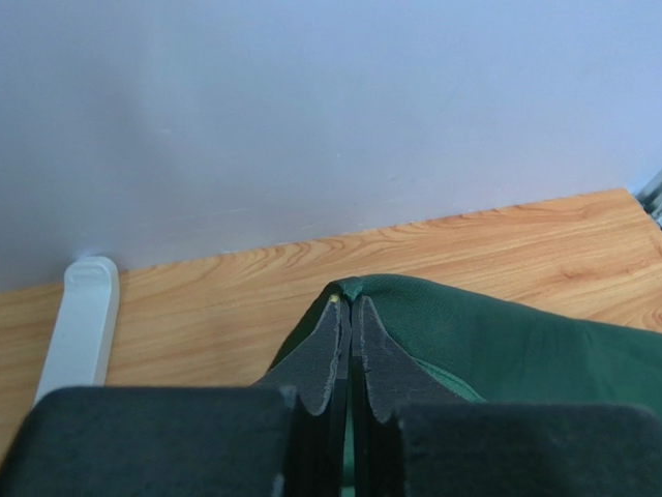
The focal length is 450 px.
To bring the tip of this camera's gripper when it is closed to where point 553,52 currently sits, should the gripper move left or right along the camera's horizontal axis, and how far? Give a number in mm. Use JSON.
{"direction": "right", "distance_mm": 144}

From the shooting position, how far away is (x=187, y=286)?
338 mm

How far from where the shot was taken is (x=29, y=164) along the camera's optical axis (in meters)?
0.246

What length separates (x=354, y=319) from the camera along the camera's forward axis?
0.121 m

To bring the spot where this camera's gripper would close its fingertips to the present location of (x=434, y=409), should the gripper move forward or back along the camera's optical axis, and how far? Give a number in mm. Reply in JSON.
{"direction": "back", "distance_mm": 117}

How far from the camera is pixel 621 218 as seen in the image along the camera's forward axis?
1.529 feet

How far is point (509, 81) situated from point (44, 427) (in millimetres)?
334

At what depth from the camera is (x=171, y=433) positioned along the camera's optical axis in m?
0.032

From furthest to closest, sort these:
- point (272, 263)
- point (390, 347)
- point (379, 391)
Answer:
point (272, 263) → point (390, 347) → point (379, 391)

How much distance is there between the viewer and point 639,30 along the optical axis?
0.302 m

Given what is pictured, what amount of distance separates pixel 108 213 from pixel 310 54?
162 millimetres

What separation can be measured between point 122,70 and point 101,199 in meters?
0.090

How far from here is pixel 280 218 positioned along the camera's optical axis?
34.9 centimetres

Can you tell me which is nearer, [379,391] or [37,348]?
[379,391]

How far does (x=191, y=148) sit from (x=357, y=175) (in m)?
0.122

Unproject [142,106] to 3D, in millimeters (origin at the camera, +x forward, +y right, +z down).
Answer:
(238, -98, -74)

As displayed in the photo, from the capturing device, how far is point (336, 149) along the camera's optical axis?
1.005ft

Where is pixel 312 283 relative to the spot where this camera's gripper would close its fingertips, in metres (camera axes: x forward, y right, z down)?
(0.208, -0.021, 0.008)

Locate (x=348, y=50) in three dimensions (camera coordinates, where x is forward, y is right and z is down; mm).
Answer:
(247, 10, -110)

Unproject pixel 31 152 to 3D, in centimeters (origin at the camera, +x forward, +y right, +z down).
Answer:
(24.1, -15.7, -5.0)

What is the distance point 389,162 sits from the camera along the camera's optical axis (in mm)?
333

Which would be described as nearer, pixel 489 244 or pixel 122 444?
pixel 122 444

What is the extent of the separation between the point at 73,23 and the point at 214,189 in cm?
12.4

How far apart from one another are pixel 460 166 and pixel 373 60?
0.466 ft

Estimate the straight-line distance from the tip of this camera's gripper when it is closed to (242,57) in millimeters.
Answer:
154

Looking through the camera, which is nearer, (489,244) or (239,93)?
(239,93)

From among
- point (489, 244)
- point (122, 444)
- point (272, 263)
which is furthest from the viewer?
point (489, 244)
